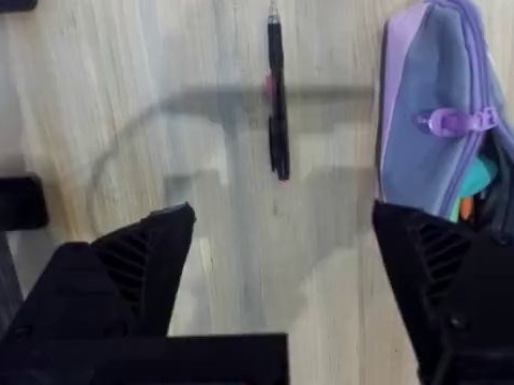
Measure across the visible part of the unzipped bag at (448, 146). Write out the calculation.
Actual span ≈ 10.5 cm
Edges: (380, 174), (510, 122)
Span in the image = √((510 - 380)² + (174 - 122)²) = 140 px
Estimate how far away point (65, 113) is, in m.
0.32
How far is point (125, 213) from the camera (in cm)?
34.6
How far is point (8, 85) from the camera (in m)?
0.31
